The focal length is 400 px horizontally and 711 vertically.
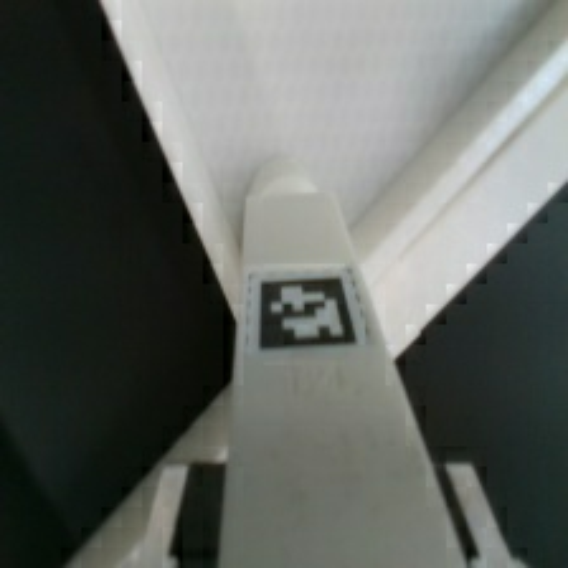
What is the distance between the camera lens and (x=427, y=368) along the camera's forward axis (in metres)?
0.198

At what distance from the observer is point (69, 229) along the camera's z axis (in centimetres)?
16.4

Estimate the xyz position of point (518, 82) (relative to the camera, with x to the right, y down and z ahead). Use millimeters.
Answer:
(89, -43, 155)

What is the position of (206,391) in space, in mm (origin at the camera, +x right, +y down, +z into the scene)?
(-38, 29, 185)

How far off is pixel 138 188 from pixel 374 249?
9.6 centimetres

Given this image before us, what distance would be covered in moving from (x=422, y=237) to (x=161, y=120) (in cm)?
9.9

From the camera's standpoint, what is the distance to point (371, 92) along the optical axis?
0.551ft

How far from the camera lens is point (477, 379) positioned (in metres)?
0.203

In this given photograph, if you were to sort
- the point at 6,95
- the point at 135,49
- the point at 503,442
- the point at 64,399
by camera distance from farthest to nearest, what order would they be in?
the point at 503,442
the point at 64,399
the point at 6,95
the point at 135,49

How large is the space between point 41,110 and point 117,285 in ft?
0.154

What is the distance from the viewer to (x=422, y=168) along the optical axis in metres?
0.167

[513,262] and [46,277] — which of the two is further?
[513,262]

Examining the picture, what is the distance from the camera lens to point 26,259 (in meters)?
0.164

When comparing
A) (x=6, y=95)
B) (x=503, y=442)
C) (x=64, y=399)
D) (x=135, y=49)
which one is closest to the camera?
(x=135, y=49)

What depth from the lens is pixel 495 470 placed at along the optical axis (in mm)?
215

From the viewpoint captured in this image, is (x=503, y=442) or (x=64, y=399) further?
(x=503, y=442)

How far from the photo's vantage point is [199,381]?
0.602 feet

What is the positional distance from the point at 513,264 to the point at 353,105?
0.303 feet

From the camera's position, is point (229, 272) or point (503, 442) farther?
point (503, 442)

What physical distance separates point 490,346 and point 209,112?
149 millimetres

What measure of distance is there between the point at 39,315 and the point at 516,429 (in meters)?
0.232

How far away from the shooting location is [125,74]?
156mm

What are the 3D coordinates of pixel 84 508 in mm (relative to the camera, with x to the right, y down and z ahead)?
(-95, 60, 188)
